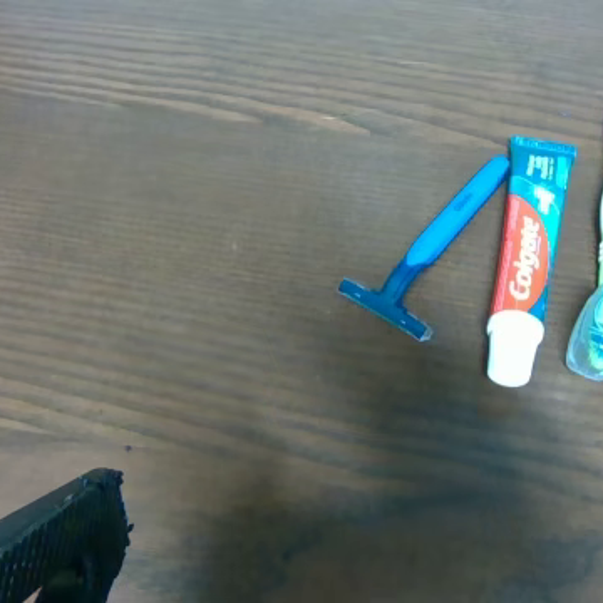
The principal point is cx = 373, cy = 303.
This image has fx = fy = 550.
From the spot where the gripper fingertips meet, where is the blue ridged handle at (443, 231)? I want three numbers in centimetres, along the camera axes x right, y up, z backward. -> [3.1, 6.4, -14.2]
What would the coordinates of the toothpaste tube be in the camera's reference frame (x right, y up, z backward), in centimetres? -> [8.6, 7.2, -27.4]
